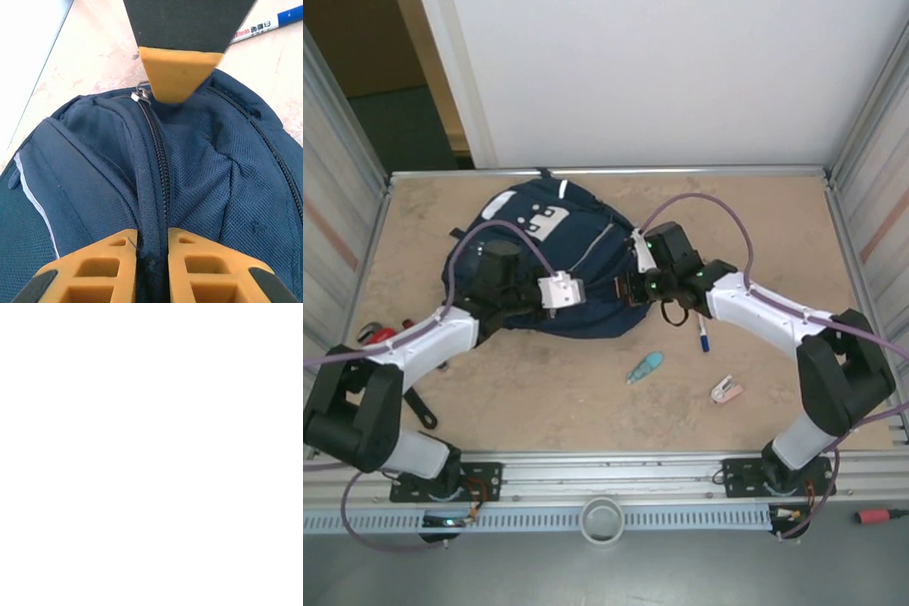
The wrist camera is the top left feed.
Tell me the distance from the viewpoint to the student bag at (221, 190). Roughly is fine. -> 11 centimeters
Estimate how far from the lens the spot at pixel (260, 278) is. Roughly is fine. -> 6 centimeters
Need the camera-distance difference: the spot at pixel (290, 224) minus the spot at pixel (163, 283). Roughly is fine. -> 3 centimeters
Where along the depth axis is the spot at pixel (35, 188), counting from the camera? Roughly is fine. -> 16 centimeters
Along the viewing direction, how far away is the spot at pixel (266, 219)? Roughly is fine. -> 10 centimeters
